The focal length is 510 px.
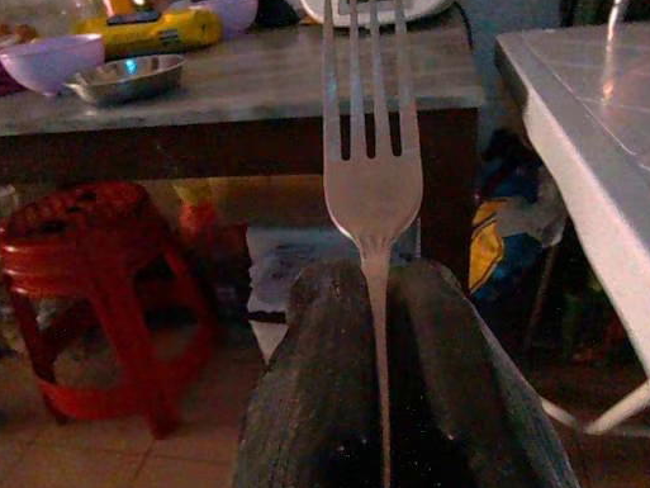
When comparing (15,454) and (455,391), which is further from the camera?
(15,454)

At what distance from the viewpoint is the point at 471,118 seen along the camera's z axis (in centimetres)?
49.6

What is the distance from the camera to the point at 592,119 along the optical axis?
1.274 ft

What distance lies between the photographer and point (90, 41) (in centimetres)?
68.4

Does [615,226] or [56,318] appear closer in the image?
[615,226]

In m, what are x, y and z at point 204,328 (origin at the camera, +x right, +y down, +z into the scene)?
(-0.273, 0.192, 1.148)

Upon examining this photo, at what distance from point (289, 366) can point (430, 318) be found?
22 millimetres

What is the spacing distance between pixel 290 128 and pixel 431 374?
1.609 ft

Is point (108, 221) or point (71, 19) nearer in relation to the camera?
point (108, 221)

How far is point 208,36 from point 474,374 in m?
0.91

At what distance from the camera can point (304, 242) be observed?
3.656 ft

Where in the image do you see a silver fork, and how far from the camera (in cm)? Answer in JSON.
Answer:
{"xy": [373, 192], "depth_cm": 11.3}

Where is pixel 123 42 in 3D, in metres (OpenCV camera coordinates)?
(-0.339, -0.338, 0.854)

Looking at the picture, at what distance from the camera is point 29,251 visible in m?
0.87

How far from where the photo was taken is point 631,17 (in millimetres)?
718

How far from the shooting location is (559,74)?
517mm

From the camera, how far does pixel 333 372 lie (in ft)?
0.21

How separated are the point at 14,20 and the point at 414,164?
1.37 m
